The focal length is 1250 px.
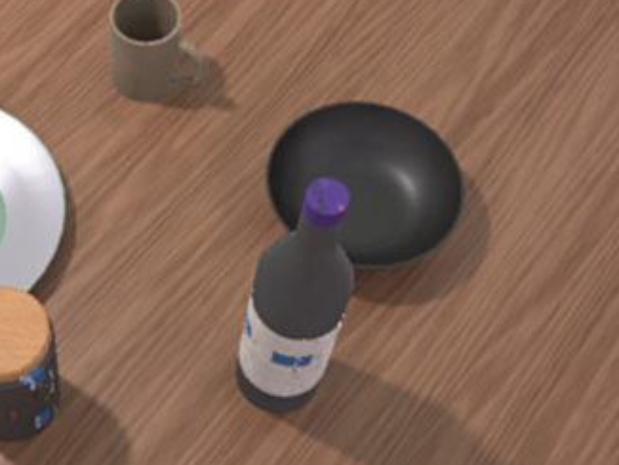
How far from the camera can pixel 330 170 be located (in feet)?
4.09

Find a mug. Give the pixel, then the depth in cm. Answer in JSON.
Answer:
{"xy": [149, 61], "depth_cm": 121.2}

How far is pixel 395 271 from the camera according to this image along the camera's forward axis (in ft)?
3.95

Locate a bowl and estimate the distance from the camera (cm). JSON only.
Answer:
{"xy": [379, 180], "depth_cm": 125.0}

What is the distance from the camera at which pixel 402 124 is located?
1.25 meters

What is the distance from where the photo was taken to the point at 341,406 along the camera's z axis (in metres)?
1.13

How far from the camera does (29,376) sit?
0.97m

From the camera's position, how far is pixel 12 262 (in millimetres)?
1142

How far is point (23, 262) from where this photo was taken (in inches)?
44.83

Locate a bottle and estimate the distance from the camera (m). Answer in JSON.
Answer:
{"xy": [296, 305], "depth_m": 0.948}

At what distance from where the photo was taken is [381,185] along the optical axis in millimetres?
1247
